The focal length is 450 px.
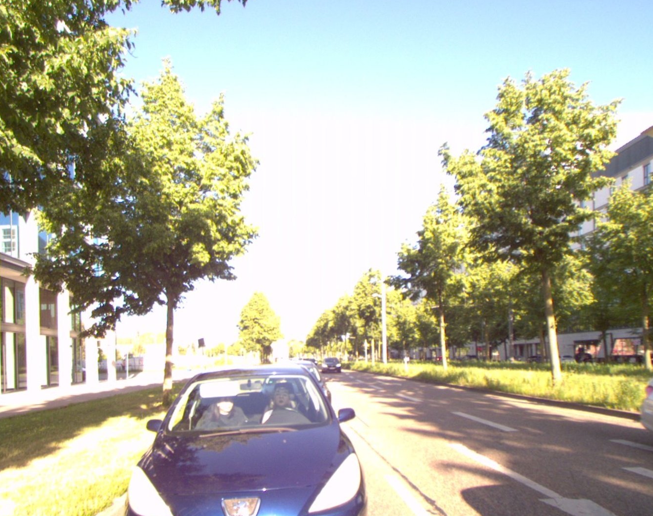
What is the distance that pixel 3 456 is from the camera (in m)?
6.85

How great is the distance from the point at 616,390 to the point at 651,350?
22.5 meters

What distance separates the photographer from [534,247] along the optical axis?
51.3ft

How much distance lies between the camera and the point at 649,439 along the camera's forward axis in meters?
6.46

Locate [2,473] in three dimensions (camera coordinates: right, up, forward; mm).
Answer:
(-4869, -3138, 5752)

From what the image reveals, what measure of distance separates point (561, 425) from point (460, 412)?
114 inches

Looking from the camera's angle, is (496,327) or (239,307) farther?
(496,327)

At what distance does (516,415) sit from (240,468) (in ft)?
33.9

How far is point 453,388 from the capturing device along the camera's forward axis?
1940 cm

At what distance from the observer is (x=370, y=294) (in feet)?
138

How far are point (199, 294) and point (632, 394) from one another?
12.2 metres

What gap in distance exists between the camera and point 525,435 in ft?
28.6

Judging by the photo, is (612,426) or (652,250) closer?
(612,426)

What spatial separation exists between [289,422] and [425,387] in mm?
18047

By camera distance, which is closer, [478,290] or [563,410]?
[563,410]

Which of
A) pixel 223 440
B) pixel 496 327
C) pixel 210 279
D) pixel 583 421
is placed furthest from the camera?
pixel 496 327

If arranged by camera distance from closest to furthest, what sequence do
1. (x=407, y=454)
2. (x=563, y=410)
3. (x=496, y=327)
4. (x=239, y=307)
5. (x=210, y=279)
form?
(x=407, y=454) → (x=563, y=410) → (x=210, y=279) → (x=239, y=307) → (x=496, y=327)

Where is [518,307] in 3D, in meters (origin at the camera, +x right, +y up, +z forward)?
(15.11, -4.18, 37.39)

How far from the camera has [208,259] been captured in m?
13.1

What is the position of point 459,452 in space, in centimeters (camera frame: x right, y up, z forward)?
(224, -326, 729)

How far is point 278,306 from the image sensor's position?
6514 centimetres

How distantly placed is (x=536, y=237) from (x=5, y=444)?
15.1 m

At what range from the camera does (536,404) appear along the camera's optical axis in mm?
13070
